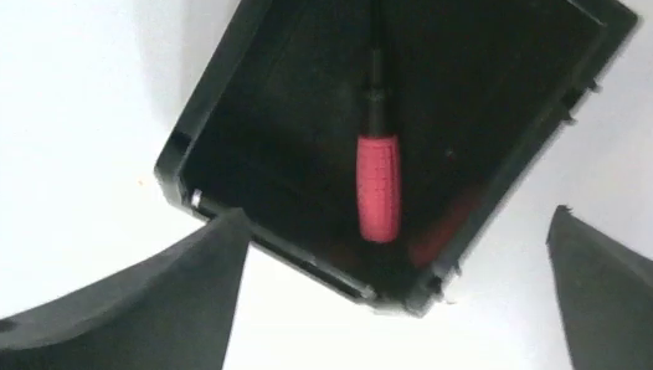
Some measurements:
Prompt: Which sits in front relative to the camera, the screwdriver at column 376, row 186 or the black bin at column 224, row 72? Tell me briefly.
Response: The black bin, by the look of it.

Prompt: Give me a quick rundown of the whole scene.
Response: A black tray sits at an angle on a white surface, with a red-handled tool with a dark shaft lying inside it. Two dark gripper fingers come in from the lower left and lower right. The image is a bit blurry.

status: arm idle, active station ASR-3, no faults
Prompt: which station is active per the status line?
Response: ASR-3

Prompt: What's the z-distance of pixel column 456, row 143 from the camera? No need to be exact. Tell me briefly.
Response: 26 centimeters from the camera.

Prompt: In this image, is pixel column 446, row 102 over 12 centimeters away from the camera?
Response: yes

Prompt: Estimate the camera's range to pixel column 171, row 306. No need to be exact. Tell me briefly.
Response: 11 centimeters.

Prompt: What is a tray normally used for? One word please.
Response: Holding

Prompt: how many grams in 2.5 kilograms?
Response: 2500 grams

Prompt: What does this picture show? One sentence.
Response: A wrist or gripper camera view of a black tray on a white surface with a red-handled tool inside, and dark gripper fingers at the edges.

